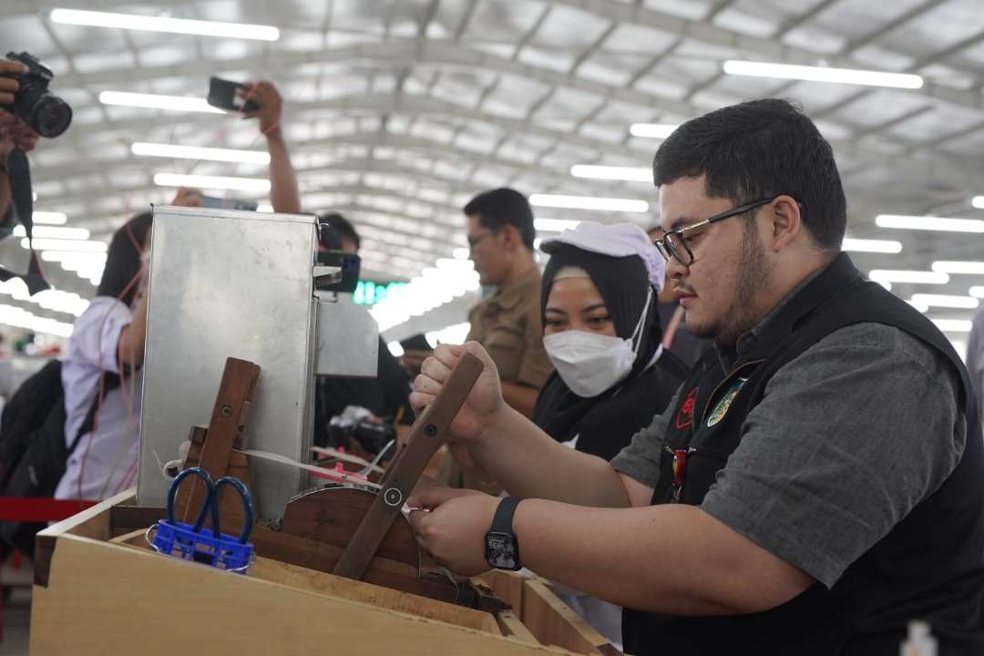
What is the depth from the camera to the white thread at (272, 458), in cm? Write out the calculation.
Edge pixels: (162, 469), (381, 484)
True span across the line of sight ≈ 28.3 cm
Apparent span = √((381 - 162)² + (484 - 469)²) = 220 px
Focal length ≈ 970 px
Depth = focal length · true span / apparent span = 970 · 28.3 / 220 = 124.8 cm
